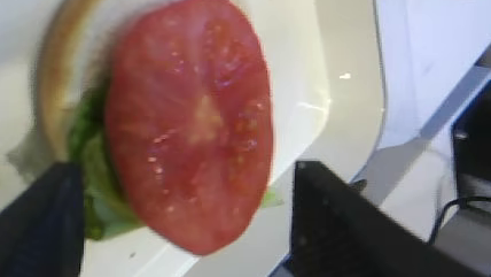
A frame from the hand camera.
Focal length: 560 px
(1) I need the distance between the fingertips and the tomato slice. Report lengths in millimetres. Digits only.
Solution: 40
